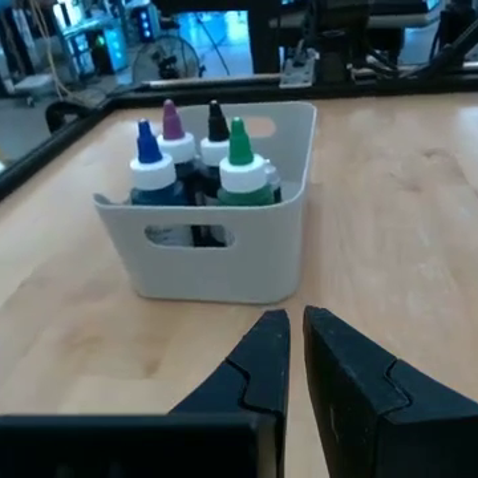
Query: A lid slides in horizontally and hides the white cap at x=243, y=178 only after hiding the blue-capped bottle at x=158, y=187. From which side of the image does it enter: left or right?
Result: Left
Query: Turned a quarter turn clockwise, would the blue-capped bottle at x=158, y=187 sit above the white cap at x=243, y=178 in the picture?
Result: Yes
